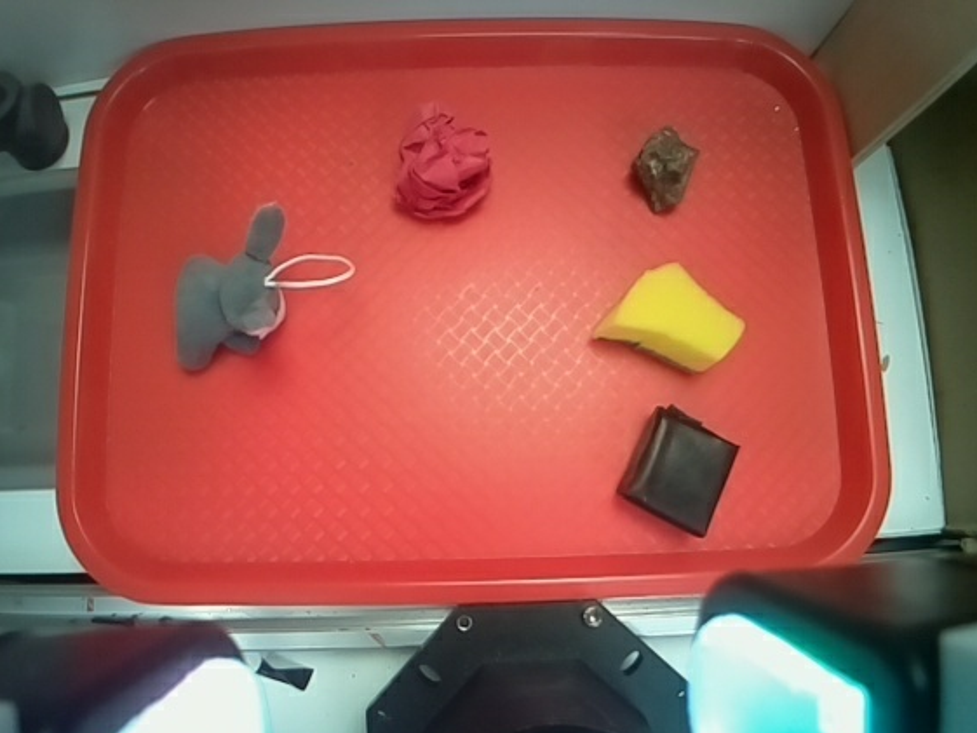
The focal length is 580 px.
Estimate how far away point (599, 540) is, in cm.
28.8
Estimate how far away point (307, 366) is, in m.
0.29
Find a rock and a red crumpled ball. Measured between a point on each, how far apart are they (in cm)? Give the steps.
Rock: at (664, 168), depth ≈ 29.2 cm
Red crumpled ball: at (444, 164), depth ≈ 27.2 cm
Gap in the image plane ≈ 11.2 cm
Depth gap = 29.2 - 27.2 = 2.0 cm
Total distance = sqrt(gap in the image plane^2 + depth gap^2) = sqrt(11.2^2 + 2.0^2) = 11.4 cm
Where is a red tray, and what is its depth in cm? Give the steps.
Pixel: (476, 504)
Edge pixels: (68, 318), (869, 308)
Apparent size = sqrt((869 - 68)^2 + (318 - 308)^2) = 801 px
Physical size ≈ 41.1 cm
Distance = focal length * physical size / apparent size = 580 * 41.1 / 801 = 29.8 cm
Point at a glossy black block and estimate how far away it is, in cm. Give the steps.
Pixel: (678, 469)
Edge pixels: (657, 516), (703, 425)
Apparent size = sqrt((703 - 657)^2 + (516 - 425)^2) = 102 px
Physical size ≈ 4.8 cm
Distance = focal length * physical size / apparent size = 580 * 4.8 / 102 = 27.3 cm
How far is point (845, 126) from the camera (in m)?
0.30
